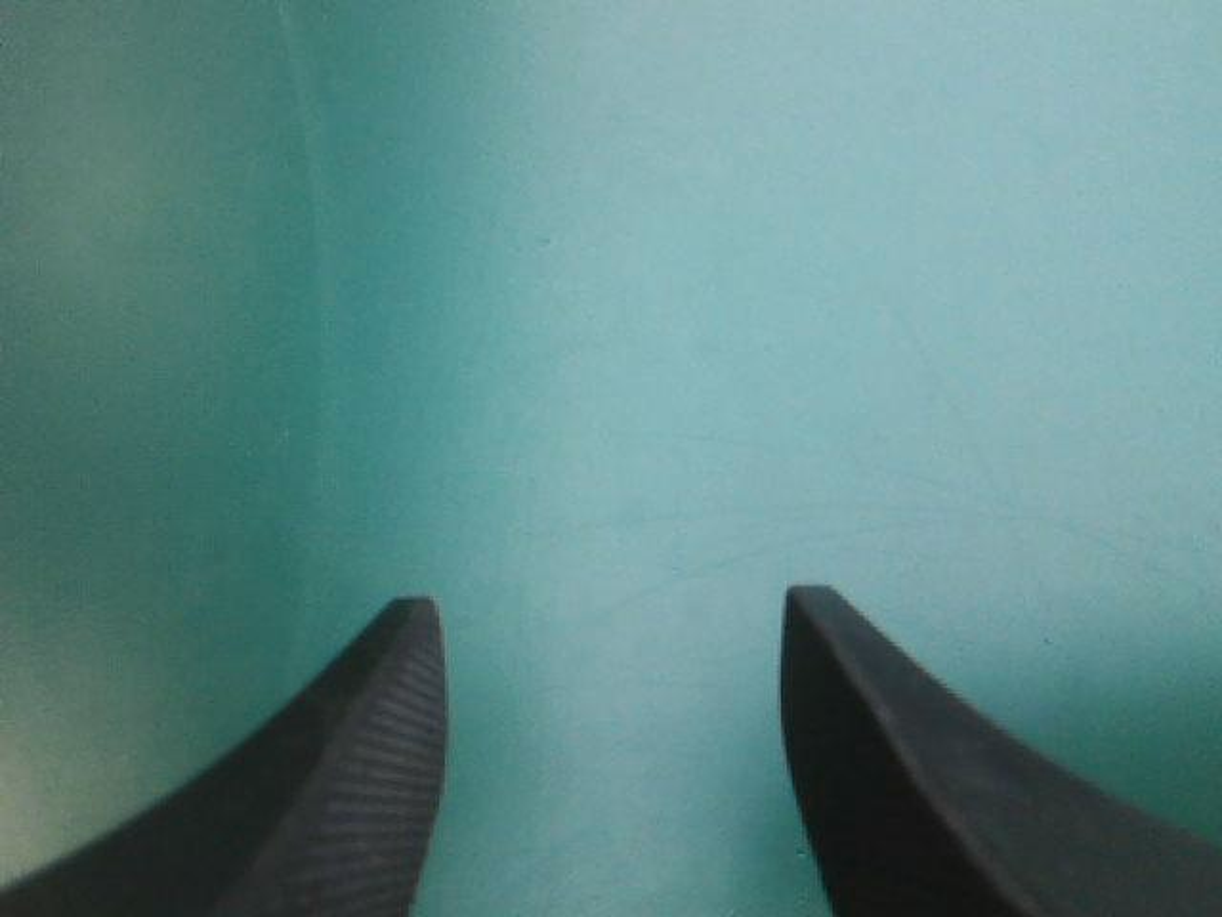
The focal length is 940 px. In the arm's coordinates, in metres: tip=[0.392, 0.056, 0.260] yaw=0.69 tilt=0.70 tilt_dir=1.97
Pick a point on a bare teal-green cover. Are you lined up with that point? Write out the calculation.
Bare teal-green cover: at (669, 287)
Spot straight below the gripper: (473, 691)
Offset right in the image ≈ 0.072 m
Offset up in the image ≈ 0.144 m
Image right, in the arm's axes = (cos(yaw), sin(yaw)) = (cos(0.69), sin(0.69)) = (0.771, 0.637)
Image up, in the arm's axes = (-sin(yaw), cos(yaw)) = (-0.637, 0.771)
Move = offset right × image right + offset up × image up = 0.072 × (0.771, 0.637) + 0.144 × (-0.637, 0.771) = (-0.036, 0.157) m
New position = tip + move = (0.392, 0.056) + (-0.036, 0.157) = (0.356, 0.213) m
Length of the move = √((-0.036)² + 0.157²) = 0.161 m
Lined up (within 0.02 m)? 0.161 ≥ 0.02, so no
